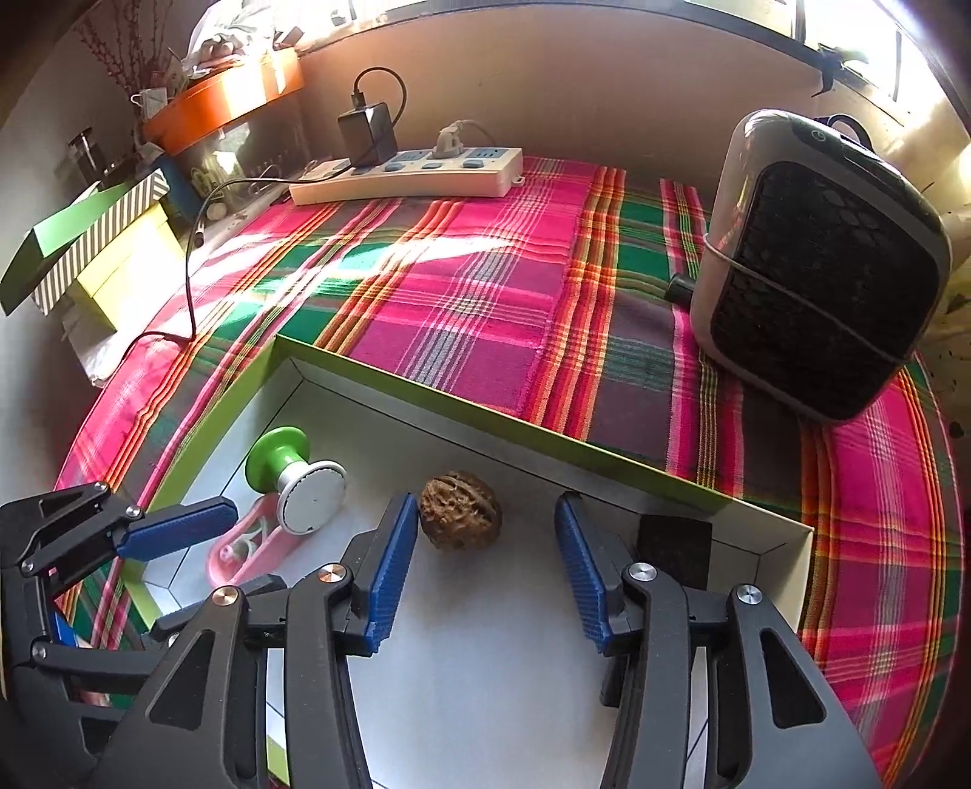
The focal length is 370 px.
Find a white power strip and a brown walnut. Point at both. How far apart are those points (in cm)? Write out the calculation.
White power strip: at (413, 173), depth ≈ 28.6 cm
Brown walnut: at (462, 510), depth ≈ 11.9 cm
Difference across the image ≈ 25.1 cm
Depth difference = 28.6 − 11.9 = 16.7 cm
Total distance = √(difference across the image² + depth difference²) = √(25.1² + 16.7²) = 30.1 cm
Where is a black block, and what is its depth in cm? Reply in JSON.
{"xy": [674, 541], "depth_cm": 10.3}
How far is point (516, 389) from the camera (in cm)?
17.0
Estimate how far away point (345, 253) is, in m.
0.258
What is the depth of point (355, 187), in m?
0.312
